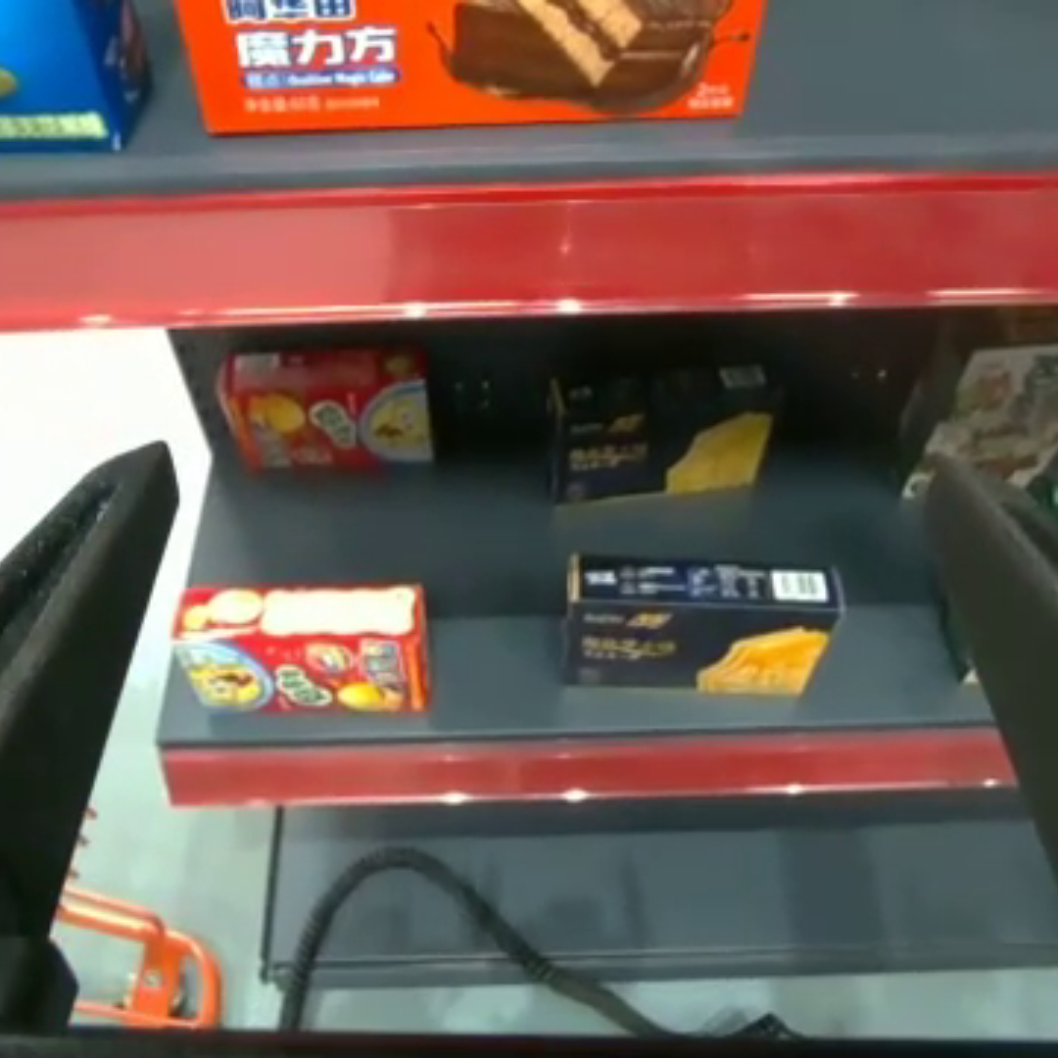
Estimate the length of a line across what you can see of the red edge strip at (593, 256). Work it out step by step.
True size ~ 3.7 cm
Edge pixels: (591, 184), (595, 310)
Size in pixels = sqrt((595 - 591)**2 + (310 - 184)**2) = 126 px
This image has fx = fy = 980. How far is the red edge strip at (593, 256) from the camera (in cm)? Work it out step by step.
Depth = focal length * true size / size in pixels = 980 * 3.7 / 126 = 28.8 cm
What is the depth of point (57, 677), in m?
0.096
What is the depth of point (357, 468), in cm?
76.8
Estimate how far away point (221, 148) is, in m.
0.300
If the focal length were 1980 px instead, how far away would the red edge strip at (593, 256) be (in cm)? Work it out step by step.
Depth = focal length * true size / size in pixels = 1980 * 3.7 / 126 = 58.1 cm
